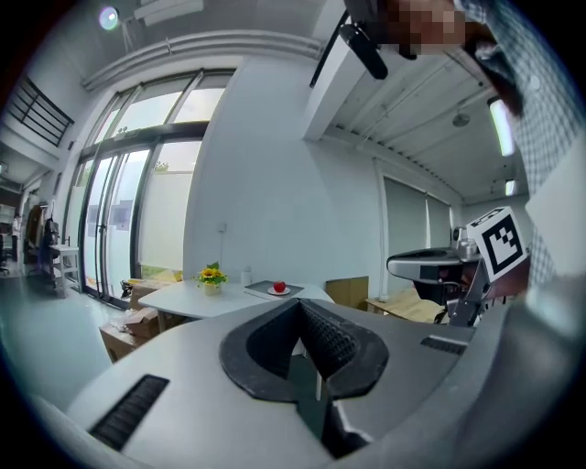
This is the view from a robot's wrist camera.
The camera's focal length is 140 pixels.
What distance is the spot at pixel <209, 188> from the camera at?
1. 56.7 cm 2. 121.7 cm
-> 2
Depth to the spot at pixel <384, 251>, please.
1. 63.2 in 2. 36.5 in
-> 1
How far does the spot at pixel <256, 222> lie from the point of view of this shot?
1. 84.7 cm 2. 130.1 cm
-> 2
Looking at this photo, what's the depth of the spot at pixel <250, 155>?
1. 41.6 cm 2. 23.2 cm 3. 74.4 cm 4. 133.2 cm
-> 4
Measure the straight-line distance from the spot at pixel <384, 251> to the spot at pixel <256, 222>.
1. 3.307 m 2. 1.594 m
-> 2
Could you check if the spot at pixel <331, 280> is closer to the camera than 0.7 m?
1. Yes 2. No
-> 2
